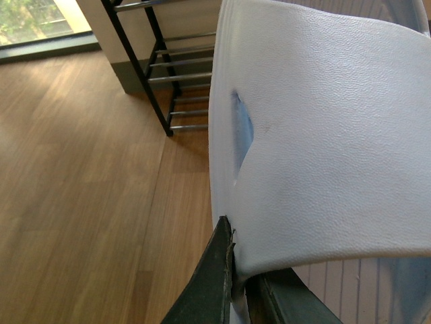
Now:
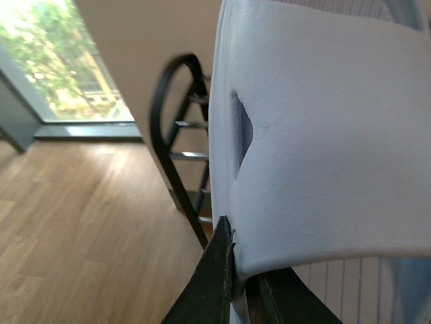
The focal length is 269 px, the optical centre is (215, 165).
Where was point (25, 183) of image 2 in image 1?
out of view
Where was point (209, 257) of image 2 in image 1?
on the gripper
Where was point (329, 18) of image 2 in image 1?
moved
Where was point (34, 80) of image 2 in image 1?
out of view
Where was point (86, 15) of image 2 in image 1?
out of view
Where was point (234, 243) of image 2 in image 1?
on the gripper
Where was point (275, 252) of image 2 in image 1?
on the gripper
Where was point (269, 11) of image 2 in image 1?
moved
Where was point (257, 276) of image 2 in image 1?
on the gripper
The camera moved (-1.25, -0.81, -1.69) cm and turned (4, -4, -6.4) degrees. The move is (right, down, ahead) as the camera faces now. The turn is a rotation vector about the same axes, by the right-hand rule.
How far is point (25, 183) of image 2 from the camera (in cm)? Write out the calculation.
Match in image 1: out of view, so can't triangulate
Depth ≈ 114.4 cm
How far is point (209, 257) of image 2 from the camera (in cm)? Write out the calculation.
Match in image 1: it moves with the camera, so can't triangulate
Depth ≈ 7.3 cm
